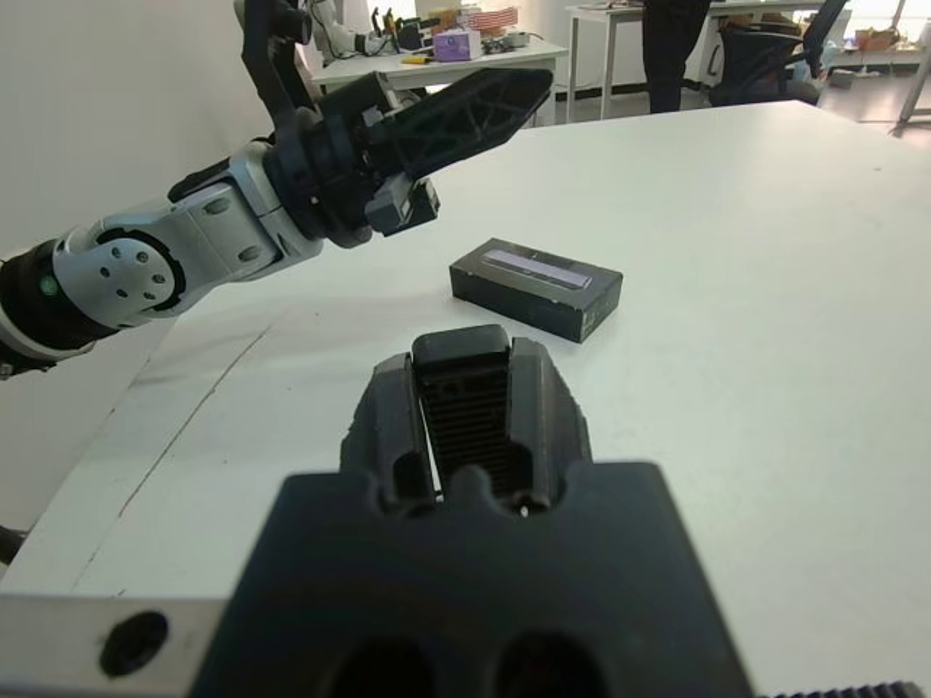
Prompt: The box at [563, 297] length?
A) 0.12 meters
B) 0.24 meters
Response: A

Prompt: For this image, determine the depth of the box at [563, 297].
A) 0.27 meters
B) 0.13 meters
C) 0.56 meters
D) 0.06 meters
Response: A

